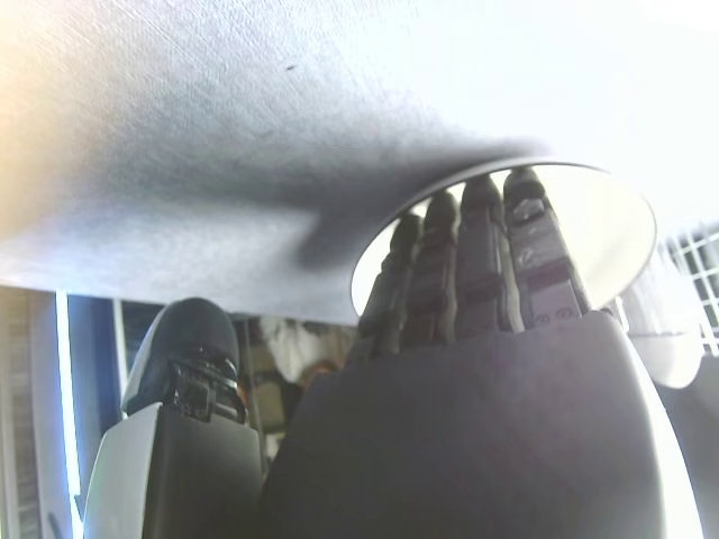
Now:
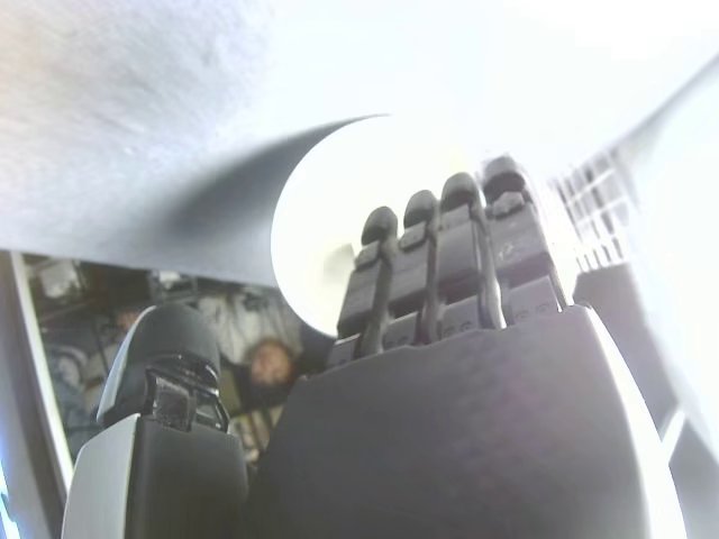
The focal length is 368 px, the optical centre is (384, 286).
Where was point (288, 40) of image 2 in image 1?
[474, 132]
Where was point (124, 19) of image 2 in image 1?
[315, 114]
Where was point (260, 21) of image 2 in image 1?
[455, 115]
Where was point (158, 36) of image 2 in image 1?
[344, 130]
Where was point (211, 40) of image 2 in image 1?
[396, 133]
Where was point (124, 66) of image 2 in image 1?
[296, 157]
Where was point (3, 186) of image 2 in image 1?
[137, 253]
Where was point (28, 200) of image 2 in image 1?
[156, 263]
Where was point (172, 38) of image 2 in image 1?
[357, 132]
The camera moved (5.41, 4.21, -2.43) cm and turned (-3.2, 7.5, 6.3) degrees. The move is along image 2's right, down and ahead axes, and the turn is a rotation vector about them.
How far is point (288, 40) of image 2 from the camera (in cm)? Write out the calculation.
Same point in image 1: (474, 132)
Lens distortion: small
Without the rotation = (474, 132) rotated by (3.2, -7.5, -6.3) degrees = (407, 104)
Disparity in x = 407 - 288 = 119 px
Pixels from centre = 407 - 384 = 23 px
Depth = (focal length * move right - pixels from centre * move ahead) / disparity = (368 * 5.41 - 23 * (-2.43)) / 119 = (1990.88 - (-55.89)) / 119 = 2046.77 / 119 = 17.2 cm
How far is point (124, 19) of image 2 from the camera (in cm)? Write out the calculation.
Same point in image 1: (315, 114)
Lens distortion: small
Without the rotation = (315, 114) rotated by (3.2, -7.5, -6.3) degrees = (240, 93)
Disparity in x = 240 - 124 = 116 px
Pixels from centre = 240 - 384 = -144 px
Depth = (focal length * move right - pixels from centre * move ahead) / disparity = (368 * 5.41 - (-144) * (-2.43)) / 116 = (1990.88 - 349.92) / 116 = 1640.96 / 116 = 14.1 cm
